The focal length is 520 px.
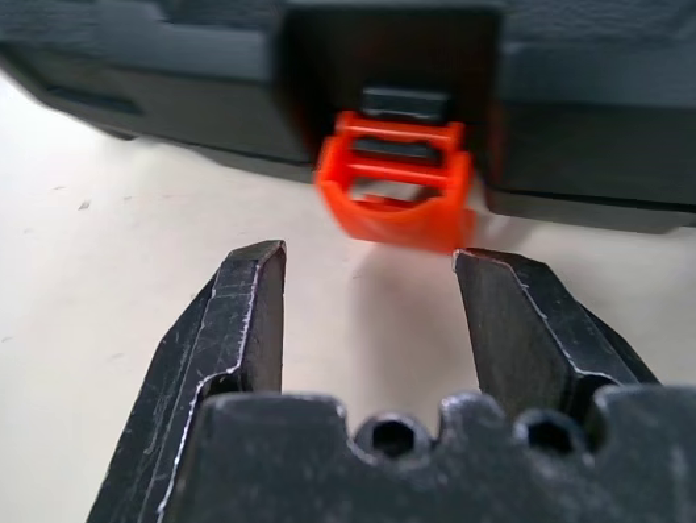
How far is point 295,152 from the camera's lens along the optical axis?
0.349ft

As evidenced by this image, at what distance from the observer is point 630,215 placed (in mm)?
92

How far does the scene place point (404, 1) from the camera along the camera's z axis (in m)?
0.075

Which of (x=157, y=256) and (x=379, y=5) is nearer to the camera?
(x=379, y=5)

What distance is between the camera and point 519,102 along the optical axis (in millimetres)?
73

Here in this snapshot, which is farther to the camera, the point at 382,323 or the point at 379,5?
the point at 382,323

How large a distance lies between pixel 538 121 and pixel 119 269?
0.116 metres

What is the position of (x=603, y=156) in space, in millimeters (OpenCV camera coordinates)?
(38, -16, 78)

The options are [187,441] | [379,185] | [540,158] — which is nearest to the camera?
[187,441]

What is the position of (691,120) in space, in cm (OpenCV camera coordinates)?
(4.5, -1.8, 6.7)

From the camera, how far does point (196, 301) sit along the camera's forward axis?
7.6 cm

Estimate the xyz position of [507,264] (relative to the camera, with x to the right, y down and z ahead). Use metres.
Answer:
(0.027, 0.000, 0.089)

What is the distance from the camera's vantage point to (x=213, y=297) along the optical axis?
75 millimetres

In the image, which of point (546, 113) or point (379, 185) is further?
point (379, 185)

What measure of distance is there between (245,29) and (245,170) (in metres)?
0.062

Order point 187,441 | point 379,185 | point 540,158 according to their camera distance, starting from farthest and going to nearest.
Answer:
point 379,185
point 540,158
point 187,441

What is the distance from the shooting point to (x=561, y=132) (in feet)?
0.249

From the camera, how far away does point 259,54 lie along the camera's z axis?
0.271ft

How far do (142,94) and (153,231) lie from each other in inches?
1.96

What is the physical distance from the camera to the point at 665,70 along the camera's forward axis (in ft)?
0.216

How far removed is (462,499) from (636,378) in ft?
0.097

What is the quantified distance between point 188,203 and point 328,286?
1.91 inches
